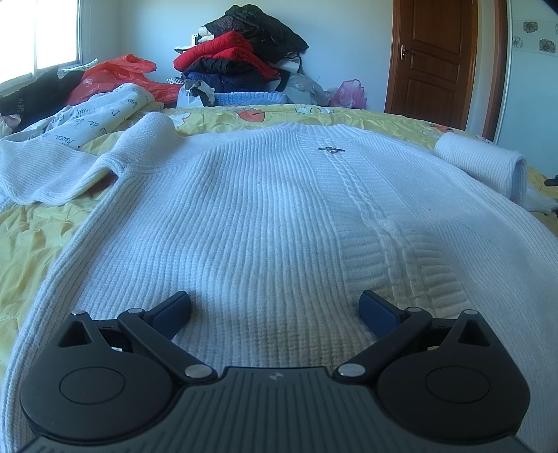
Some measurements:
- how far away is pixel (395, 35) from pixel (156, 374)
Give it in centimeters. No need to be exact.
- About 253 centimeters.
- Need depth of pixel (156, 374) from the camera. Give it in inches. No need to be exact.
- About 2 inches from the camera.
